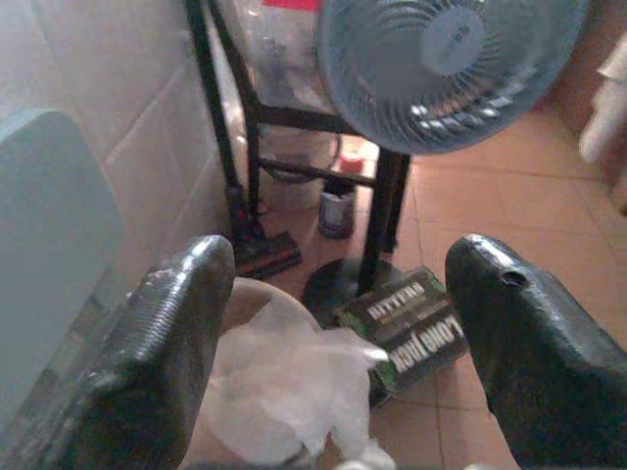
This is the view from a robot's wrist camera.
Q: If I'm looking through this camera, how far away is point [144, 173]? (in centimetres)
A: I'd estimate 61.5cm.
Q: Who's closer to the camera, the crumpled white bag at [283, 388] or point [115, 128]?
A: It's the crumpled white bag at [283, 388].
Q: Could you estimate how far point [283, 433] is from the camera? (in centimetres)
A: 37.3cm from the camera.
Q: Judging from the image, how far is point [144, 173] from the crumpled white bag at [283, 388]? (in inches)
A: Close to 16.0in.
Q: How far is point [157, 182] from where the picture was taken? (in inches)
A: I'd say 25.7in.
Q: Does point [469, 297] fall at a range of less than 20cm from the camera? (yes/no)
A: yes
